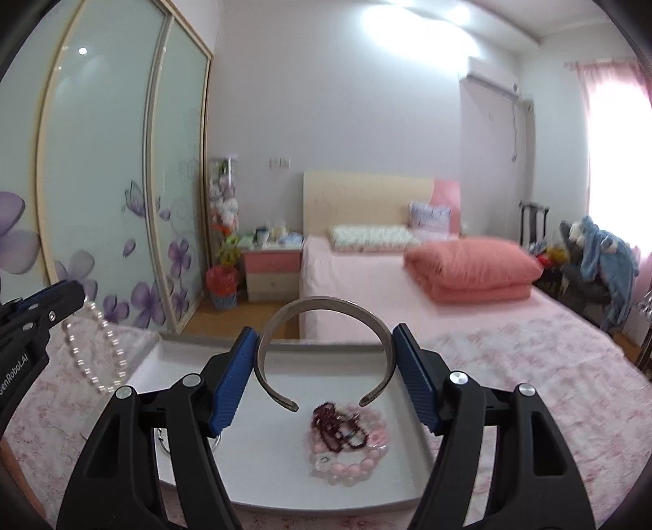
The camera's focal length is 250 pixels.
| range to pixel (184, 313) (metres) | 1.6 |
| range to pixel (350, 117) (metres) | 1.9 |
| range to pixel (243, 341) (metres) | 0.1 |
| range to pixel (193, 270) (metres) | 1.8 |
